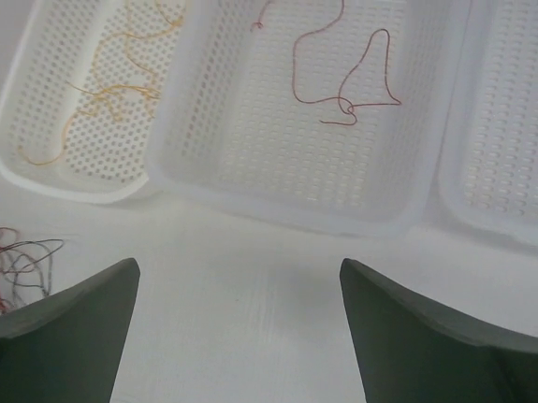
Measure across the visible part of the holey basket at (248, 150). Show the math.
Physical size ≈ 26.9 cm
Edges: (171, 67), (443, 127)
Size in the image = sqrt((443 - 171)^2 + (127 - 67)^2) = 279 px
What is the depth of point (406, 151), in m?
0.353
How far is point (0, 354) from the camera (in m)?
0.066
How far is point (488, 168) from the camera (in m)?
0.393
